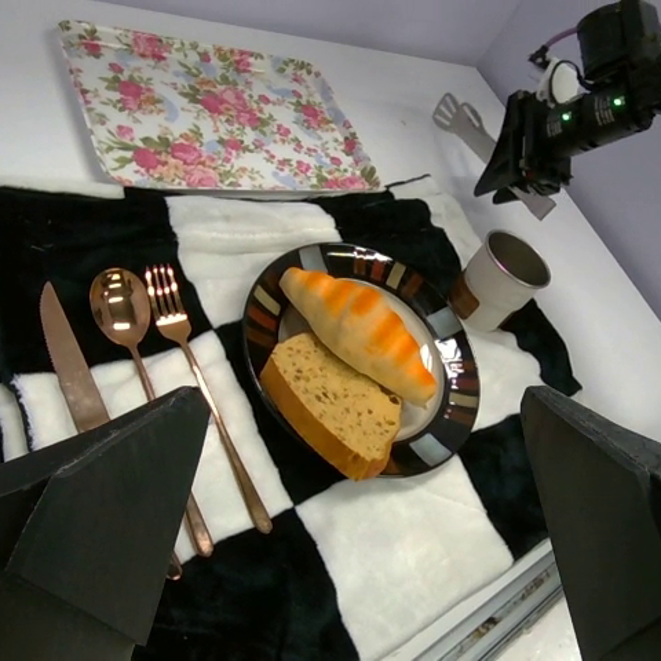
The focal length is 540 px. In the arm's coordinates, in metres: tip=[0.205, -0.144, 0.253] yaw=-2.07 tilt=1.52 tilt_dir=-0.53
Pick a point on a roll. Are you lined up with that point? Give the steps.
Roll: pixel (358, 331)
Spot straight below the gripper: (189, 572)
Offset right in the picture ≈ 0.080 m
Offset up in the picture ≈ 0.168 m
Picture right, in the arm's axes = (cos(yaw), sin(yaw)) = (cos(-2.07), sin(-2.07)) = (-0.479, -0.878)
Picture up, in the arm's axes = (-sin(yaw), cos(yaw)) = (0.878, -0.479)
Move = offset right × picture right + offset up × picture up = 0.080 × (-0.479, -0.878) + 0.168 × (0.878, -0.479) = (0.109, -0.151) m
Goal = tip + move = (0.205, -0.144) + (0.109, -0.151) = (0.314, -0.295) m
Distance to move = √(0.109² + (-0.151)²) = 0.186 m
Lined up (within 0.02 m)? 0.186 ≥ 0.02, so no
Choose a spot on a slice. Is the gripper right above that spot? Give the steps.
Slice: pixel (331, 404)
Spot straight below the gripper: (189, 572)
Offset right in the picture ≈ 0.069 m
Offset up in the picture ≈ 0.113 m
Picture right, in the arm's axes = (cos(yaw), sin(yaw)) = (cos(-2.07), sin(-2.07)) = (-0.479, -0.878)
Picture up, in the arm's axes = (-sin(yaw), cos(yaw)) = (0.878, -0.479)
Move = offset right × picture right + offset up × picture up = 0.069 × (-0.479, -0.878) + 0.113 × (0.878, -0.479) = (0.066, -0.115) m
Goal = tip + move = (0.205, -0.144) + (0.066, -0.115) = (0.271, -0.259) m
Distance to move = √(0.066² + (-0.115)²) = 0.133 m
Lined up (within 0.02 m)? 0.133 ≥ 0.02, so no
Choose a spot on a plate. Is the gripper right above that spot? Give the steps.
Plate: pixel (455, 400)
Spot straight below the gripper: (189, 572)
Offset right in the picture ≈ 0.199 m
Offset up in the picture ≈ 0.163 m
Picture right, in the arm's axes = (cos(yaw), sin(yaw)) = (cos(-2.07), sin(-2.07)) = (-0.479, -0.878)
Picture up, in the arm's axes = (-sin(yaw), cos(yaw)) = (0.878, -0.479)
Move = offset right × picture right + offset up × picture up = 0.199 × (-0.479, -0.878) + 0.163 × (0.878, -0.479) = (0.048, -0.253) m
Goal = tip + move = (0.205, -0.144) + (0.048, -0.253) = (0.253, -0.397) m
Distance to move = √(0.048² + (-0.253)²) = 0.258 m
Lined up (within 0.02 m)? 0.258 ≥ 0.02, so no
